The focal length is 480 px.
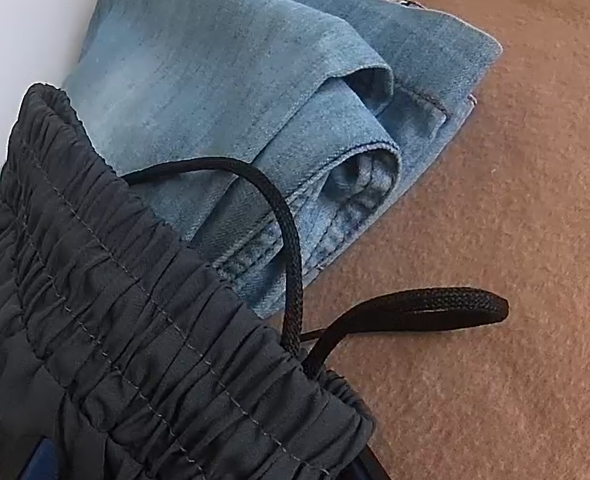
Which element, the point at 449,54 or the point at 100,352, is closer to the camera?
the point at 100,352

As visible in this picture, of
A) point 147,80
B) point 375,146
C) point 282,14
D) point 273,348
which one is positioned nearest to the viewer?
point 273,348

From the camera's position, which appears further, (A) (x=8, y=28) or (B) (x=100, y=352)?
(A) (x=8, y=28)

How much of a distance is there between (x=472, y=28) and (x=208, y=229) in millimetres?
100

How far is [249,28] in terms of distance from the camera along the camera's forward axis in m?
0.153

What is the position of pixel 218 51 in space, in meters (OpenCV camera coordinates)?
(-0.025, -0.070, 0.166)

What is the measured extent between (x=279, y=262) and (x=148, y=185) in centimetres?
5.9

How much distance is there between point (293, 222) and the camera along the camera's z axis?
0.371 feet

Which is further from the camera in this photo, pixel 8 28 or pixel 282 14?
pixel 8 28

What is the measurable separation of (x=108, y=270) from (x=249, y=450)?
0.174 ft

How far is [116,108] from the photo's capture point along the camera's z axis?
19.9 centimetres

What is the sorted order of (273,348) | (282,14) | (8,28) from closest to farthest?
(273,348) → (282,14) → (8,28)

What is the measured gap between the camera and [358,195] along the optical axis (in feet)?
0.416

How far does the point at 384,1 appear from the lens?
0.163m

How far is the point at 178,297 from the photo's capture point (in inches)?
4.01

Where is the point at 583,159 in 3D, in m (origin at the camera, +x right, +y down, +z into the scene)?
(0.088, -0.027, 0.124)

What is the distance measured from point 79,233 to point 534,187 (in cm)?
12.8

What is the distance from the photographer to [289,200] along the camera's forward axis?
11.6 centimetres

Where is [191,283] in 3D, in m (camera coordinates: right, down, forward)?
(-0.022, 0.009, 0.102)

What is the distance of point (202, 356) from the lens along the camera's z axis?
97mm

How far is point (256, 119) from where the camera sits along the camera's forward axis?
0.131 m

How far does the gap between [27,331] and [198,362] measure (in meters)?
0.053

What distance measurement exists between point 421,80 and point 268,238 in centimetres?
6.6
